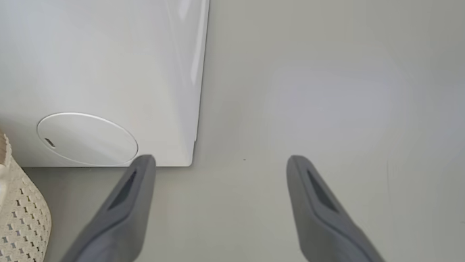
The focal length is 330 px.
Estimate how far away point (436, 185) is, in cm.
35.9
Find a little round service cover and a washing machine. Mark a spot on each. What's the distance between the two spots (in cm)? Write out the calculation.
Little round service cover: pixel (88, 139), depth ≈ 34.0 cm
Washing machine: pixel (48, 4), depth ≈ 21.3 cm
Gap in the image plane ≈ 10.0 cm
Depth gap = 34.0 - 21.3 = 12.7 cm
Total distance = sqrt(gap in the image plane^2 + depth gap^2) = sqrt(10.0^2 + 12.7^2) = 16.2 cm
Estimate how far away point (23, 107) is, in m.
0.301
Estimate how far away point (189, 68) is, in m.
0.348
